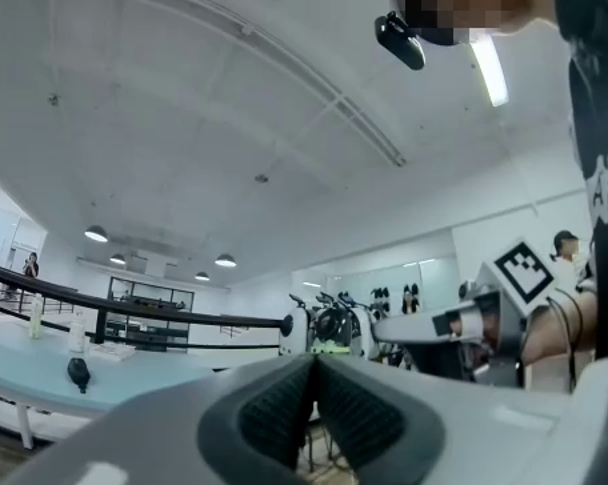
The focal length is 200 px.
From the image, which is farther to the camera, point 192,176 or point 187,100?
point 192,176

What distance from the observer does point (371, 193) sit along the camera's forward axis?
3398mm

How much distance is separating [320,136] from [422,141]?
1.542m

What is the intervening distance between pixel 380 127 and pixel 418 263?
10.634ft

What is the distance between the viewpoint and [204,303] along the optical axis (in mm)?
6495

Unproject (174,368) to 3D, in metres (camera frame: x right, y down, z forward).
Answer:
(-0.665, 0.627, 0.809)

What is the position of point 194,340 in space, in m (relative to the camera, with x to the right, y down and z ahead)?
(-4.443, 3.874, 6.974)

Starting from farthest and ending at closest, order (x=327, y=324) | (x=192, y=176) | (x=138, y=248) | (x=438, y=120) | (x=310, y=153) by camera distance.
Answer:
(x=138, y=248) > (x=192, y=176) > (x=310, y=153) > (x=438, y=120) > (x=327, y=324)

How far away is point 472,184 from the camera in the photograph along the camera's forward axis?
2174mm

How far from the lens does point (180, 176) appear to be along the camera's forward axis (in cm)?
367.3

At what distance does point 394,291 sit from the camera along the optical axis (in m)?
4.573

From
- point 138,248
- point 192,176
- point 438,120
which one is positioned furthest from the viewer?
point 138,248

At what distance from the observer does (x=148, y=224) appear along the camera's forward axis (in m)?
5.233

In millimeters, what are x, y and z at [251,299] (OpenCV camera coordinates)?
(-1635, 1741, 5958)

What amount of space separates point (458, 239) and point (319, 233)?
2535 mm

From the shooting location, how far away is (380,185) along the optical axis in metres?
3.292

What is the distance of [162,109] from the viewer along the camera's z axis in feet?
7.625

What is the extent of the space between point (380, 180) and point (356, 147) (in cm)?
71.6

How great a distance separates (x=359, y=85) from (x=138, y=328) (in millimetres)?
9348

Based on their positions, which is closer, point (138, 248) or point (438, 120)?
point (438, 120)

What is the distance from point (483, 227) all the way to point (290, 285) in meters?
4.077

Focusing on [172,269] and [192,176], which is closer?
[192,176]

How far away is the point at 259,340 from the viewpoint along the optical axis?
2970 millimetres
